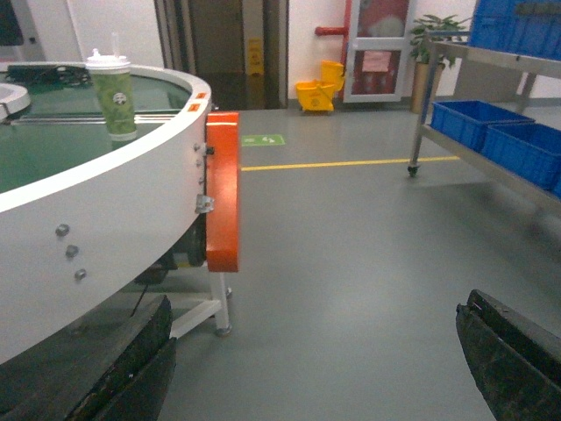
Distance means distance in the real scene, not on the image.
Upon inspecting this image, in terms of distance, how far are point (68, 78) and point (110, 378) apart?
5.631 ft

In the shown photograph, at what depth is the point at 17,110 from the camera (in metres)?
1.021

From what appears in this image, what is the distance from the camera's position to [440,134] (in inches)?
86.58

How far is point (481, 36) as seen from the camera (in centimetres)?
200.2

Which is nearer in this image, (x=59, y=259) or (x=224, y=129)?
(x=59, y=259)

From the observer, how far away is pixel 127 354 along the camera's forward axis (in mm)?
75

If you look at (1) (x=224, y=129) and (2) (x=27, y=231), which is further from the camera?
(1) (x=224, y=129)

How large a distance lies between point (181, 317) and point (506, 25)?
208.5 centimetres

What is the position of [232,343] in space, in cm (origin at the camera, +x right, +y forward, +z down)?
(-21.0, 132.2, 46.2)

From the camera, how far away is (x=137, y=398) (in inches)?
3.14

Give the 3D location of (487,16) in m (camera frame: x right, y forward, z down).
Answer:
(1.093, 1.939, -1.123)

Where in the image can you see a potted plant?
[436, 25]

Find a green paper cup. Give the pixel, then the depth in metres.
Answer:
[115, 96], 0.784 metres

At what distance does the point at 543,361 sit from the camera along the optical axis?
7.2 cm

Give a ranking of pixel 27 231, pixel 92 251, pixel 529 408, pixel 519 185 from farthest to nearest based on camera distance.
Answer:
pixel 519 185 → pixel 92 251 → pixel 27 231 → pixel 529 408

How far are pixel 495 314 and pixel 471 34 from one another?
2.523 m

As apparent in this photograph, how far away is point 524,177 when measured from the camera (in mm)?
1650

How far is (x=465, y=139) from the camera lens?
201.3 centimetres
